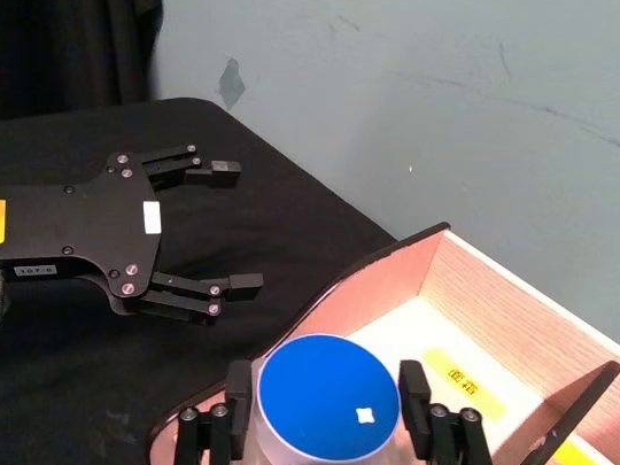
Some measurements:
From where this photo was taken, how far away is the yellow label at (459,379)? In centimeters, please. The yellow label at (459,379) sits about 24.8 cm away.
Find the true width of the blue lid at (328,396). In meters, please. About 0.044 m across.
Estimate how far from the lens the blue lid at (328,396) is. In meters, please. Depth: 0.144 m.
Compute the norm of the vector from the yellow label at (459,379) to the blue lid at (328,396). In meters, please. About 0.133 m apart.
